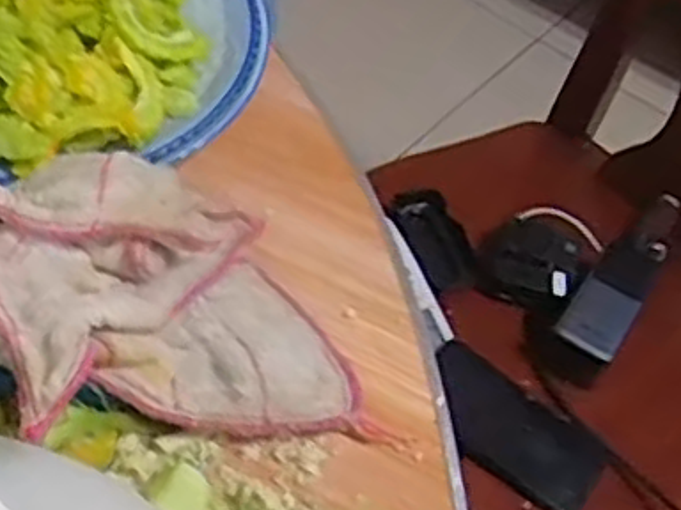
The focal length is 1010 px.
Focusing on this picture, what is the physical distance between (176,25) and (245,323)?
0.200 metres

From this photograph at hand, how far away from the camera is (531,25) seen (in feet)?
5.263

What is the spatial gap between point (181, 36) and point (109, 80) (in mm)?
65

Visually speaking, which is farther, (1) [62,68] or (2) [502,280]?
(2) [502,280]

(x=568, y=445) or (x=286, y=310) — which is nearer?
(x=286, y=310)

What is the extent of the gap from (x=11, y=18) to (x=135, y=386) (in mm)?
212

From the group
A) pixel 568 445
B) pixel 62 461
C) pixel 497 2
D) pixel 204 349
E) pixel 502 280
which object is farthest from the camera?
pixel 497 2

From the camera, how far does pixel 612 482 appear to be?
0.804 metres

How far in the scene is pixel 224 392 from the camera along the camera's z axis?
48.4 cm

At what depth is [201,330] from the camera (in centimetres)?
49.8

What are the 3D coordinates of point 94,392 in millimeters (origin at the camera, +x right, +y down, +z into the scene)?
(-114, 64, 462)

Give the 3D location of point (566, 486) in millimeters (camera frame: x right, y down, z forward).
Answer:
(172, 177, 796)

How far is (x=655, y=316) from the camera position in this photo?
0.864m

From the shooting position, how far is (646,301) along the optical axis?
0.868m

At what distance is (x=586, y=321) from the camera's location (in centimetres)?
84.4

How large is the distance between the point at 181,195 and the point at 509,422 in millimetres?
409

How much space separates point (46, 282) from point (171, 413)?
8.6 centimetres

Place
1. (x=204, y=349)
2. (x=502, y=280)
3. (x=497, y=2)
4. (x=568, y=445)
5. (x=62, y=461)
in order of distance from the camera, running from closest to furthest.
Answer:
(x=62, y=461) < (x=204, y=349) < (x=568, y=445) < (x=502, y=280) < (x=497, y=2)

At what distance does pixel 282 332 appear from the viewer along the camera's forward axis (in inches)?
19.89

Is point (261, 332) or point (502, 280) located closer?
point (261, 332)

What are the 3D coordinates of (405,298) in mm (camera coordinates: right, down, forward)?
(34, 23, 539)

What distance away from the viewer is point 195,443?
47.5 centimetres

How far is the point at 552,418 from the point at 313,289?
348mm
